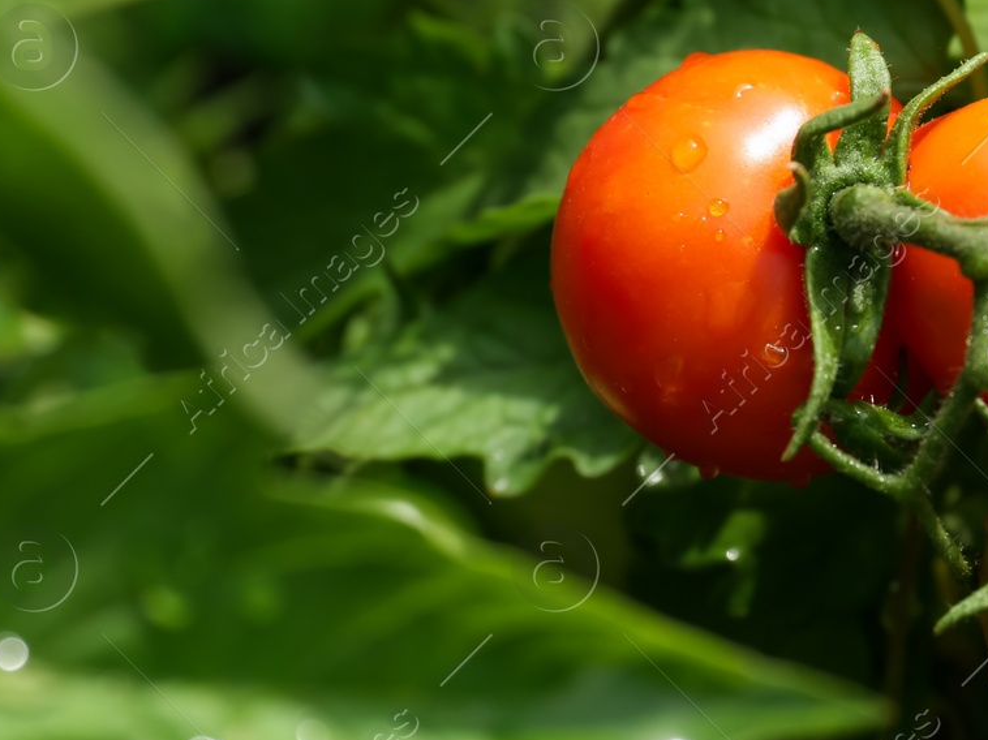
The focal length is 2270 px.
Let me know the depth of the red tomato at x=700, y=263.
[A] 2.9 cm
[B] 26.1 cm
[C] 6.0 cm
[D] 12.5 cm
B
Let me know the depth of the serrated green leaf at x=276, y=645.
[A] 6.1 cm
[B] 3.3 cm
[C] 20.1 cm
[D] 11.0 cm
C
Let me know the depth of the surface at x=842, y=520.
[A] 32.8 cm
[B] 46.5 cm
A
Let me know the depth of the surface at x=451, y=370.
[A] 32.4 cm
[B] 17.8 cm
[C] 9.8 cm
A
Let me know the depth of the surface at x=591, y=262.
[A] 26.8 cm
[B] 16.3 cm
A
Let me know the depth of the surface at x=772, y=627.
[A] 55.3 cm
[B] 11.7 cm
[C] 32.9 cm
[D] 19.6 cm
C
